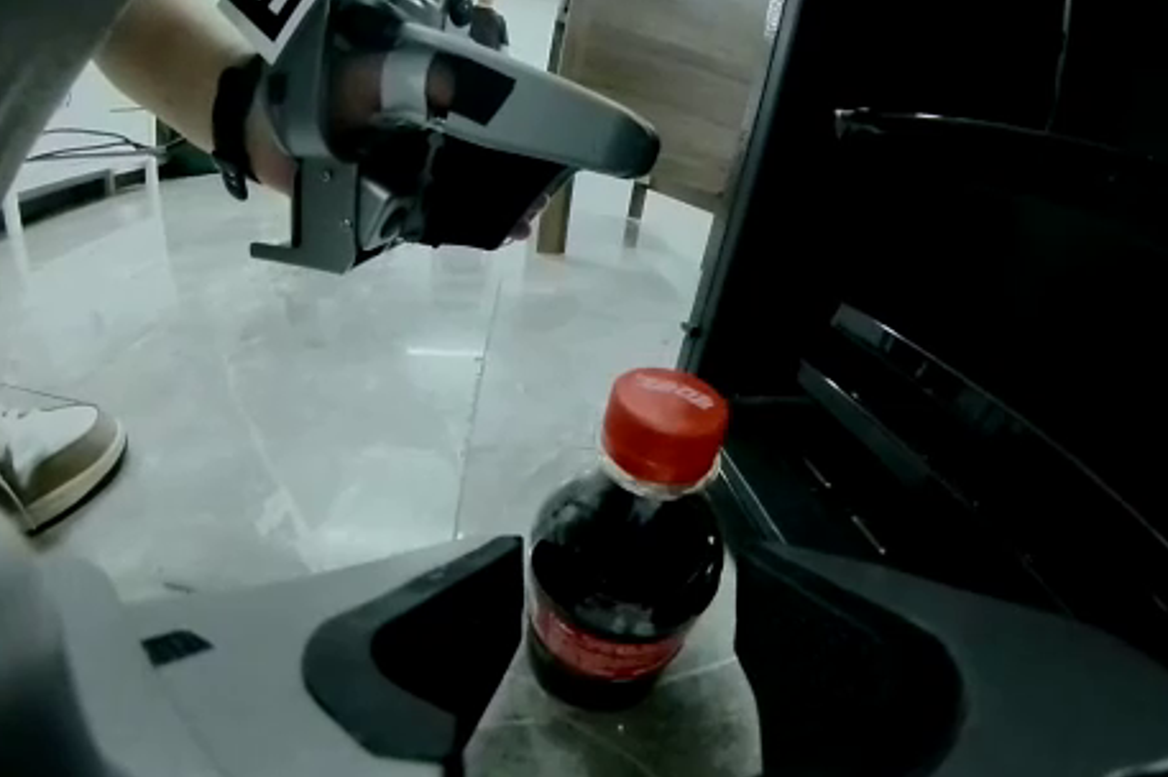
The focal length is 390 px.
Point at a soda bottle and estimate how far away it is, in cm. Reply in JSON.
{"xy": [617, 607], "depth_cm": 8.8}
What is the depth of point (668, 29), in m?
0.653
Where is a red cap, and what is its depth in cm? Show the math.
Position in the image: (663, 428)
Endpoints: (605, 417), (721, 446)
Apparent size = sqrt((721 - 605)^2 + (446 - 417)^2) = 120 px
Actual size: about 3.0 cm
Distance = focal length * actual size / apparent size = 390 * 3.0 / 120 = 9.8 cm
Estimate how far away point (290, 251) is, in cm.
13.2
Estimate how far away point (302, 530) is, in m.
0.184
